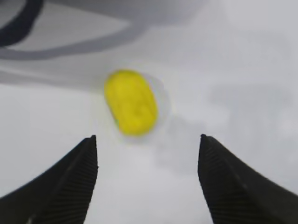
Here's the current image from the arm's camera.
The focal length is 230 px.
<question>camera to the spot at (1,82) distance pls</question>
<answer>8.6 in</answer>
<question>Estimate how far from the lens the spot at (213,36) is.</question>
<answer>12.0 in</answer>
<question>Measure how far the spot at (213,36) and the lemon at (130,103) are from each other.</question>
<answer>6.6 in</answer>
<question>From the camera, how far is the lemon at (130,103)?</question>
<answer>8.2 in</answer>
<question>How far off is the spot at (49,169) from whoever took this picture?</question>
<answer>3.4 in</answer>
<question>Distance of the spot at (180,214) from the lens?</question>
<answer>10.5 in</answer>
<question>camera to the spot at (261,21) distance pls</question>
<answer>13.3 in</answer>
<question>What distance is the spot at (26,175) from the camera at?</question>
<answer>8.6 in</answer>
